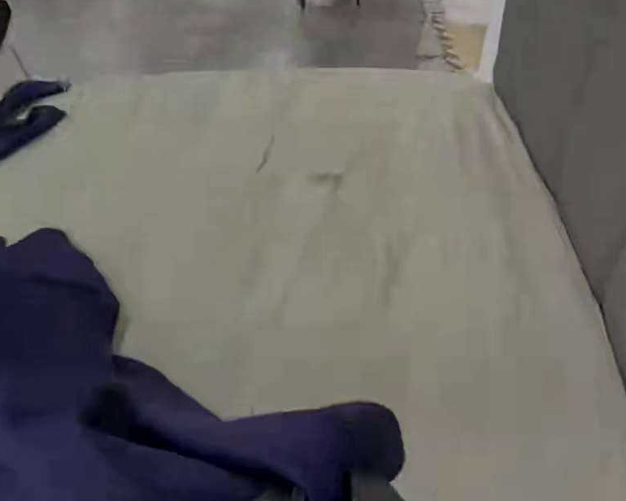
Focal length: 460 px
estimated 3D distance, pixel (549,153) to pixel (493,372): 11.7 inches
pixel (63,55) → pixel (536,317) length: 117.8 inches
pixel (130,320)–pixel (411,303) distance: 10.0 inches
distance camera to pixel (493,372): 13.9 inches
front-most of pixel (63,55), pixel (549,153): Pixel (549,153)
